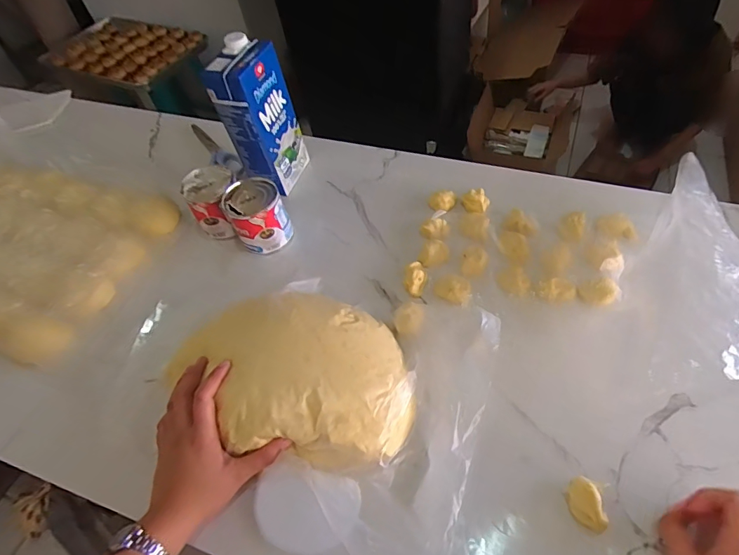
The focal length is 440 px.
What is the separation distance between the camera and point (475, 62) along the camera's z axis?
5.831ft

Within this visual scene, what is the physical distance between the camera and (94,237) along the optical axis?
633mm

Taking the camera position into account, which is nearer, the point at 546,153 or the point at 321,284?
the point at 321,284

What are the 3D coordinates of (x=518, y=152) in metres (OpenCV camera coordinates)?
(0.601, -0.500, 1.700)

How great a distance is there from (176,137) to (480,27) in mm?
1557

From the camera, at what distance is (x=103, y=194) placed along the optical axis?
65.2 centimetres

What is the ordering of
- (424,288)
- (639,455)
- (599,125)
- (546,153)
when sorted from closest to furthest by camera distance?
(639,455) < (424,288) < (546,153) < (599,125)

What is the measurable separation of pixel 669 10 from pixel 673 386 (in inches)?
56.71

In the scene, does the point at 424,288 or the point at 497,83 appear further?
the point at 497,83

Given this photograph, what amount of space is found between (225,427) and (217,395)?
31mm

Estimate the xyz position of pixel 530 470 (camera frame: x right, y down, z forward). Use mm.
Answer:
(160, 190, 417)

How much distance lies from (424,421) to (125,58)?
1.516 metres

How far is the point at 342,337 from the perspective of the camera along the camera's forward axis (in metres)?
0.468

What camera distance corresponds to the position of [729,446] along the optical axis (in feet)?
1.296

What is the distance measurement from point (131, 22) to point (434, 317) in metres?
1.685

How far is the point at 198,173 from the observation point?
1.991 ft

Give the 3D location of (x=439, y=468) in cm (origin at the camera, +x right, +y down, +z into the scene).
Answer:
(6.9, 18.6, 41.8)

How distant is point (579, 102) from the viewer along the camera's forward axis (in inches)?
73.98

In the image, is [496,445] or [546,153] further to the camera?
[546,153]

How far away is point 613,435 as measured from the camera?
1.366ft

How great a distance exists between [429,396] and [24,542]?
4.421ft

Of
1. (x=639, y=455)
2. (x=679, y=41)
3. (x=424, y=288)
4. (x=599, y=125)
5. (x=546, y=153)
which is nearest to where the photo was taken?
(x=639, y=455)

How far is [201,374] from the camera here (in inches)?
18.58
